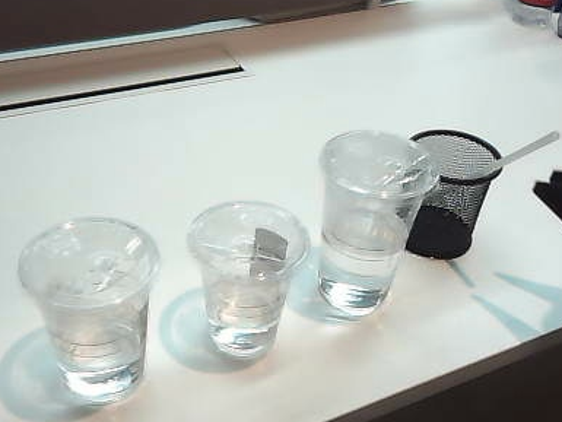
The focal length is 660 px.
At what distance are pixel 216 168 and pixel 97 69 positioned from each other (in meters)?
0.30

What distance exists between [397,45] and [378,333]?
631mm

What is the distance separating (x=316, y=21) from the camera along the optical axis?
1.15 meters

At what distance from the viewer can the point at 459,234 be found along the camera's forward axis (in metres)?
0.67

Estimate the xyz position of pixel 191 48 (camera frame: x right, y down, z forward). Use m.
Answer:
(-0.138, -0.250, 1.028)

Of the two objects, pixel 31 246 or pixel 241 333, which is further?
pixel 241 333

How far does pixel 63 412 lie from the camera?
49.7 cm

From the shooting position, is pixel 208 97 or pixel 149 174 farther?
pixel 208 97

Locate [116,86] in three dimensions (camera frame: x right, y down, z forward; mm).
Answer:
(-228, -171, 912)

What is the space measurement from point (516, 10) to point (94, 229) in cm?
98.7

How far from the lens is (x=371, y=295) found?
590mm

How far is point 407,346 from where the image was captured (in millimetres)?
582

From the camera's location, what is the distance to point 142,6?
0.99 meters

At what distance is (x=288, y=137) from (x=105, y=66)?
30.9 cm

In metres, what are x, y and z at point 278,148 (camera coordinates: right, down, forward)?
(-0.004, -0.078, 0.823)

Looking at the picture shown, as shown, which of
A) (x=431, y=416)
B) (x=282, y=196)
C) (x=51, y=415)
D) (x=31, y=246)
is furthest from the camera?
(x=431, y=416)

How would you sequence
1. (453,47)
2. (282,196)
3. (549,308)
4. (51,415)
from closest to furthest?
(51,415)
(549,308)
(282,196)
(453,47)

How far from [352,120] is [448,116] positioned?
0.442ft

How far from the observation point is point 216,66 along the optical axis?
98.4 cm

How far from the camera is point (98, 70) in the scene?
947 mm

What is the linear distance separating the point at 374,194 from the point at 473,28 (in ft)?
2.53

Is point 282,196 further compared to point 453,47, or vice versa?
point 453,47

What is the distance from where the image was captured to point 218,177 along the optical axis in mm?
761
